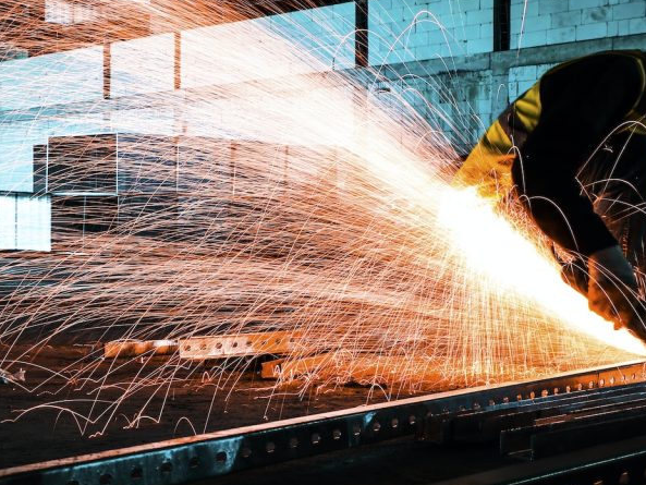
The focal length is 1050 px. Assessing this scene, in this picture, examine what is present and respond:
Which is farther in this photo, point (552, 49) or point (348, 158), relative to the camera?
point (552, 49)

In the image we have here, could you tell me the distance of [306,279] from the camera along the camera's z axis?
316 inches

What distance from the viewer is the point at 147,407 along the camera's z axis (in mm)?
4308

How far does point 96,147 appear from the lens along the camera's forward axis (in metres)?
15.1

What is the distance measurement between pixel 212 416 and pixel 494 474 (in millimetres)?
1772

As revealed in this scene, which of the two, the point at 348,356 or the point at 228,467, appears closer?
the point at 228,467

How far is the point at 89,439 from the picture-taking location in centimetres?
365

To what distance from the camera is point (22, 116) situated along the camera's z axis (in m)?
17.8

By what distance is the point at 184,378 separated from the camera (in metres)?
5.10

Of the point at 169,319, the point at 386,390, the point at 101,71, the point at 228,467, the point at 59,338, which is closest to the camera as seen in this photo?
the point at 228,467

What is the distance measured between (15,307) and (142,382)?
205 inches

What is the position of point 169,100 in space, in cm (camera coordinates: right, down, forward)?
(-180, -166, 1232)

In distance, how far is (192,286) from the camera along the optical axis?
8.88 meters

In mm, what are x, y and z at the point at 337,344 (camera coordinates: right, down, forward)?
(76, 551, 5654)

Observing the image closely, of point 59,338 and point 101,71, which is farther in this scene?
point 101,71

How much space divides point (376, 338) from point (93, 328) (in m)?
2.60

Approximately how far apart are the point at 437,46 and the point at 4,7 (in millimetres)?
10285

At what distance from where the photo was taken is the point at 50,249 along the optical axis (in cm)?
1523

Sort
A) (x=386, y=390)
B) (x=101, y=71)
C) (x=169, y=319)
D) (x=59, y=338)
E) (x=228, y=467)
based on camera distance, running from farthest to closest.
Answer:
1. (x=101, y=71)
2. (x=169, y=319)
3. (x=59, y=338)
4. (x=386, y=390)
5. (x=228, y=467)

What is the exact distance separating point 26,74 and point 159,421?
14831 millimetres

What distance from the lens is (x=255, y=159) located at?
1061 centimetres

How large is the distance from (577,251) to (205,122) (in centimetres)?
949

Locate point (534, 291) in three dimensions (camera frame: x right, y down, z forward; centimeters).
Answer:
(99, 23, 492)
